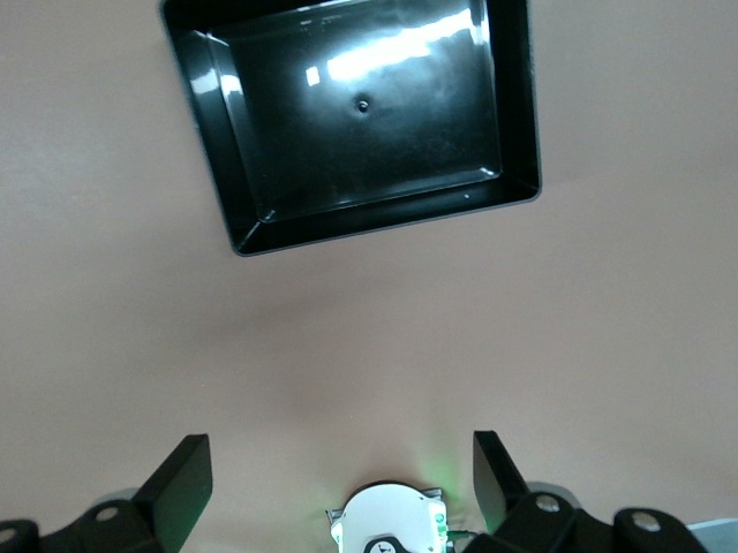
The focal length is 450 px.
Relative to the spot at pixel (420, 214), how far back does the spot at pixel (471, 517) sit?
0.253 meters

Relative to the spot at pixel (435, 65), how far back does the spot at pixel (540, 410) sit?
0.166 meters

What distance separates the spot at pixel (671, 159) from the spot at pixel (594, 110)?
0.118 meters

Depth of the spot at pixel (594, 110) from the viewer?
0.512 meters

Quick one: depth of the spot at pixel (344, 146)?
0.523 meters

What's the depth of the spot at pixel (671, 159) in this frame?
0.533 meters

